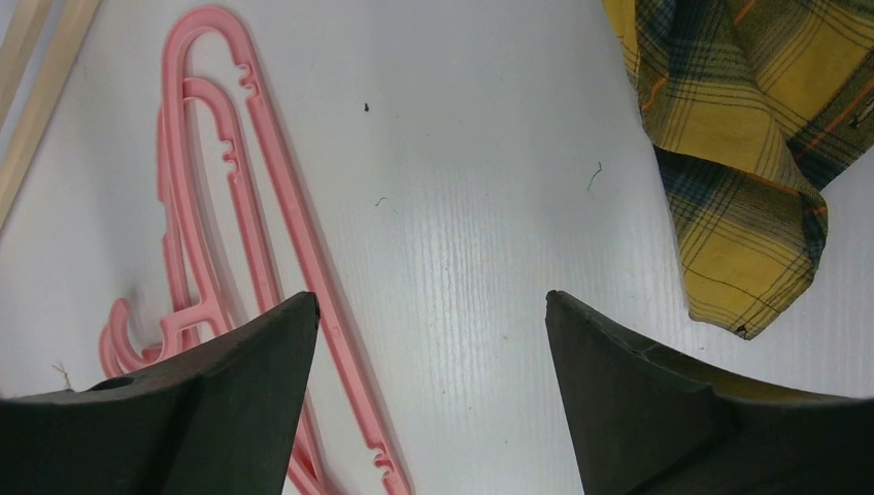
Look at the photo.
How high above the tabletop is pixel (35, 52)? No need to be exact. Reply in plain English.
Its height is 3 centimetres.
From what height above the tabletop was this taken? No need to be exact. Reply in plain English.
The camera is at 27 centimetres.
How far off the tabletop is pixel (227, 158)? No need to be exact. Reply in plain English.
It's 0 centimetres up.
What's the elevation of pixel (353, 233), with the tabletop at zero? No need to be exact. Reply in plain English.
It's 0 centimetres up.
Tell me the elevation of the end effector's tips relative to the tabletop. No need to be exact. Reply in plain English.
I'd estimate 13 centimetres.
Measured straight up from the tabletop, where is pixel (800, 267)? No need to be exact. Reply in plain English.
Its height is 2 centimetres.
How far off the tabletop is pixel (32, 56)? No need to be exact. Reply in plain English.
It's 3 centimetres up.
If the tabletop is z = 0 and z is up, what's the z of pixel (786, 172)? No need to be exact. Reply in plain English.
It's 2 centimetres up.
